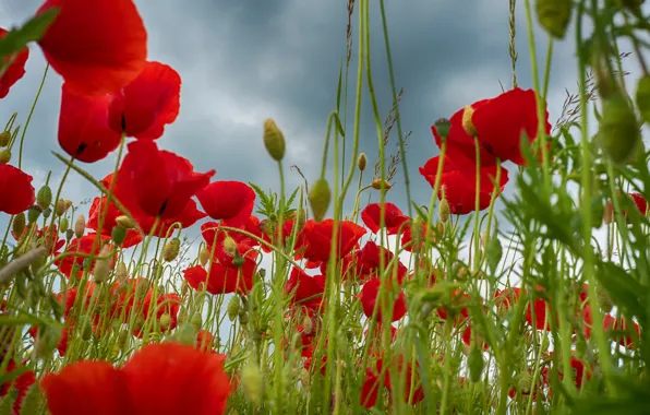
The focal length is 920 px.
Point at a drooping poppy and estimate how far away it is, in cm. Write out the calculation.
Location: (157, 181)
Edge pixels: (118, 174), (202, 188)
Size in the image = √((202 - 118)² + (188 - 174)²) = 85 px
Physical size ≈ 5.3 cm
Depth = focal length × physical size / size in the image = 920 × 5.3 / 85 = 57.4 cm
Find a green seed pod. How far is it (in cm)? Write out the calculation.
Location: (618, 129)
Edge pixels: (615, 94), (621, 163)
Size in the image = √((621 - 615)² + (163 - 94)²) = 69 px
Physical size ≈ 2.5 cm
Depth = focal length × physical size / size in the image = 920 × 2.5 / 69 = 33.3 cm
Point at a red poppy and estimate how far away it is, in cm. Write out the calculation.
Location: (494, 128)
Edge pixels: (446, 149), (544, 108)
Size in the image = √((544 - 446)² + (149 - 108)²) = 106 px
Physical size ≈ 6.1 cm
Depth = focal length × physical size / size in the image = 920 × 6.1 / 106 = 52.9 cm
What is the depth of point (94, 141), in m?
0.577
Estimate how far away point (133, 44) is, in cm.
43.4
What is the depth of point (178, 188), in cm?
57.9
